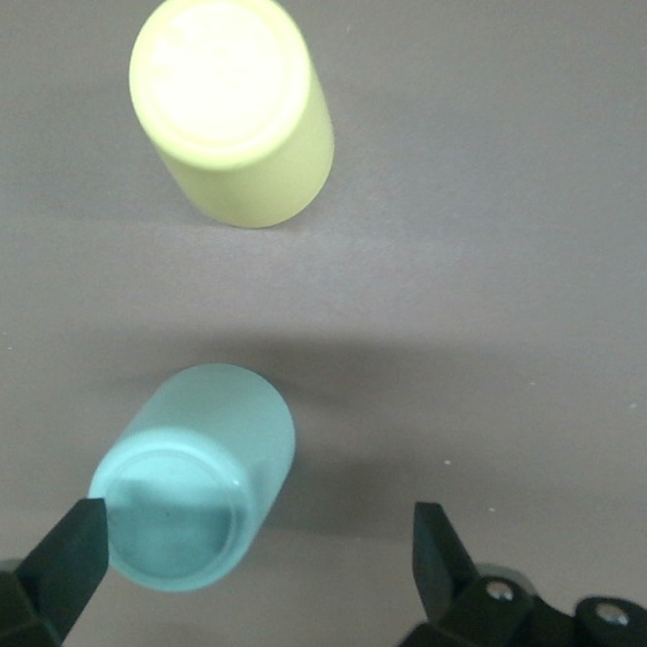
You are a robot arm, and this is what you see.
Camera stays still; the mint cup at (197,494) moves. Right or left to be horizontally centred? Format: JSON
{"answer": "right"}
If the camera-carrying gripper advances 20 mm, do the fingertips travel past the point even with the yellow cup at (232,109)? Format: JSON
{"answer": true}
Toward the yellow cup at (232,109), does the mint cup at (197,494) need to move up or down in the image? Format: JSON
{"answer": "up"}
